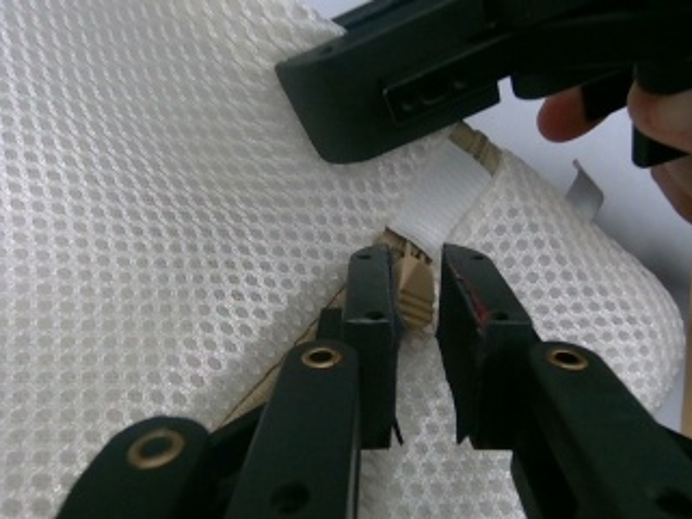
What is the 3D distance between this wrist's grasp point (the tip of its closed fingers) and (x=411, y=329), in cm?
1.1

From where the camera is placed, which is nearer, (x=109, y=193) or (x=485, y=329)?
(x=485, y=329)

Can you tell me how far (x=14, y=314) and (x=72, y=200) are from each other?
0.032 metres

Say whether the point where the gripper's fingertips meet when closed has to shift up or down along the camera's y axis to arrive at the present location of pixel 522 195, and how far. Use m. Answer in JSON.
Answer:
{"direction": "up", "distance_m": 0.027}

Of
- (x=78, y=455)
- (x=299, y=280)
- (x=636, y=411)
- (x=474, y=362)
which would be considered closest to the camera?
(x=636, y=411)

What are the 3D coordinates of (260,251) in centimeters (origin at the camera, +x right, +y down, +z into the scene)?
(-2.4, -0.2, 13.5)

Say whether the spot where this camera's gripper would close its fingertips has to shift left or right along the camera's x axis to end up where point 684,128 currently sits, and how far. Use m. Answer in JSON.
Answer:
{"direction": "right", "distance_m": 0.060}

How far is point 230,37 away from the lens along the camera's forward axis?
129 millimetres

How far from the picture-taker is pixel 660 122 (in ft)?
0.333

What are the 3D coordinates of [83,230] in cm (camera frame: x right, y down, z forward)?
(-6.8, -0.8, 12.4)

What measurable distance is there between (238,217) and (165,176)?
0.078 ft

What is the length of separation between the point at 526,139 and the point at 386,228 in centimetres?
11.9

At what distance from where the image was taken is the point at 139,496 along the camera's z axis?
1.95 inches

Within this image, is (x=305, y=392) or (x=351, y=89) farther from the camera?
(x=351, y=89)

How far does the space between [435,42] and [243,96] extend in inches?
2.31

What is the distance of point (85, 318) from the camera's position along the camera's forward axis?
0.381ft

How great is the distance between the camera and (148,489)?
1.98 inches

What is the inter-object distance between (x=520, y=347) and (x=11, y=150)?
13.3 centimetres

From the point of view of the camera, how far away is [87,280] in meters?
0.120

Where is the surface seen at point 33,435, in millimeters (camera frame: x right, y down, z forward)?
(-66, 38, 103)

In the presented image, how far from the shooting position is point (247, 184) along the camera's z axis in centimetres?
13.7

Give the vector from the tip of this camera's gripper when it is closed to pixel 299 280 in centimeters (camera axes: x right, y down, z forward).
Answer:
(-2.9, -0.2, 2.2)

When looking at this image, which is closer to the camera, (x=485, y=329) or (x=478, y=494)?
(x=485, y=329)

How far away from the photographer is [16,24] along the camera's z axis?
0.133 m

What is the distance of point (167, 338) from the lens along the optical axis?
12.0cm

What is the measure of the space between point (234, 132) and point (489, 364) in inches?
3.82

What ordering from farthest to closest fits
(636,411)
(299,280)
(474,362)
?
(299,280), (474,362), (636,411)
